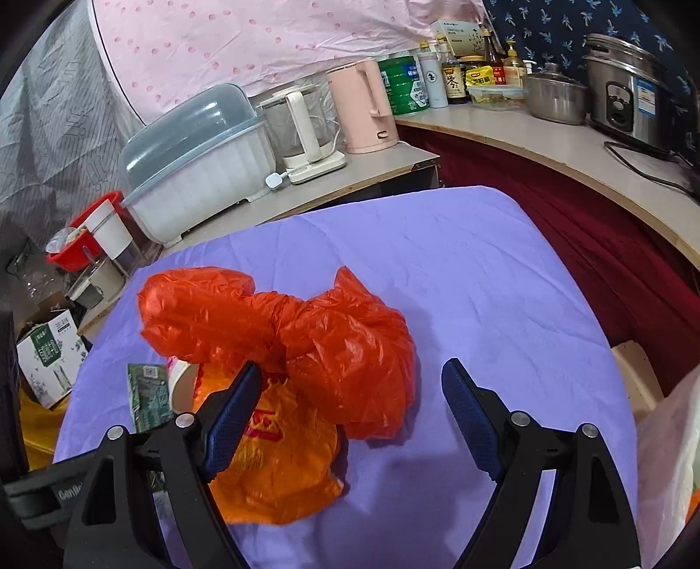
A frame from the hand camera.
nearest pick (the pink kettle at [365, 104], the orange bag at [279, 472]):
The orange bag
viewer distance to the purple cloth at [481, 284]:
8.1 inches
the covered dish rack at [197, 162] vs the red bag at [333, 336] farther:
The covered dish rack
pixel [384, 155] depth (from camera):
22.6 inches
pixel [512, 291] depth estimate:
7.6 inches
pixel [264, 441] depth from viewpoint:
4.5 inches
which farther pixel [301, 136] or pixel [397, 356]:
Pixel [301, 136]
sensor-to-pixel [533, 96] distance:
15.9 inches
